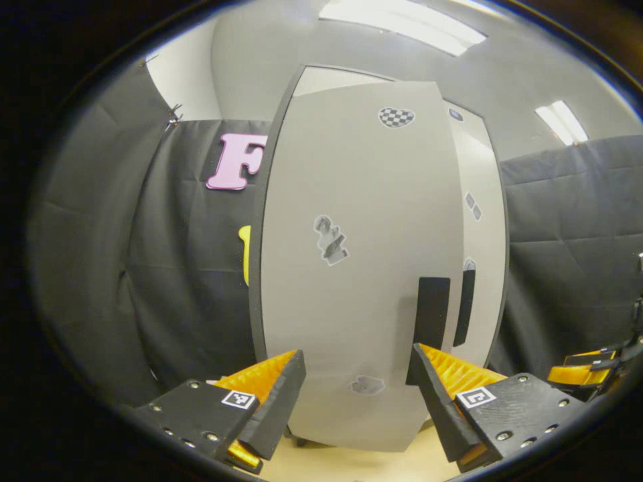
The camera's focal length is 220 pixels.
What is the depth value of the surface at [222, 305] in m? 0.78
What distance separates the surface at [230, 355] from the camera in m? 0.76
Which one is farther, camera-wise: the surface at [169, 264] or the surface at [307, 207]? surface at [169, 264]
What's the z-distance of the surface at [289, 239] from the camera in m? 0.28
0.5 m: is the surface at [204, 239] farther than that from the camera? Yes.
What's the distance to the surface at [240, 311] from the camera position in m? 0.80
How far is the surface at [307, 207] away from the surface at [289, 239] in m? 0.05
